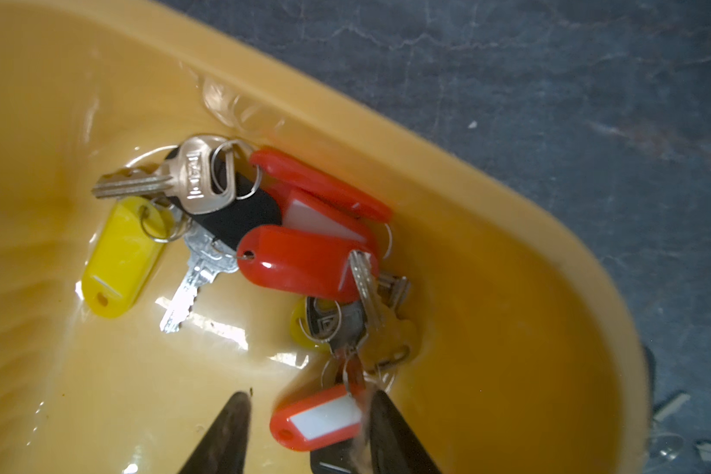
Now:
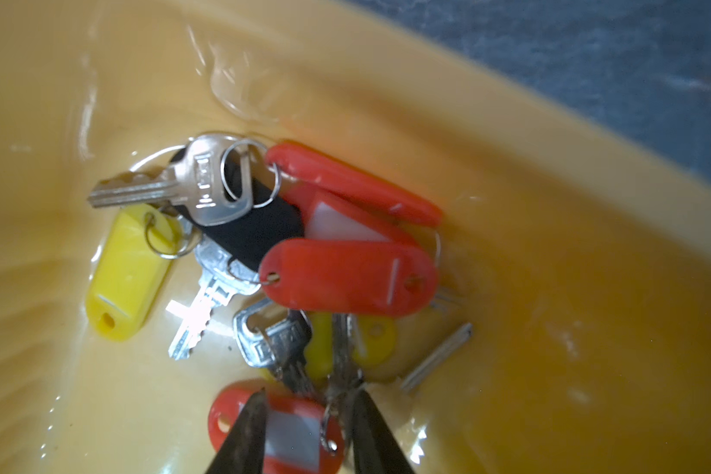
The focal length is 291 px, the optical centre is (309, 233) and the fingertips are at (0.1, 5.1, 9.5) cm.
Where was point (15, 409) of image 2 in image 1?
[10, 379]
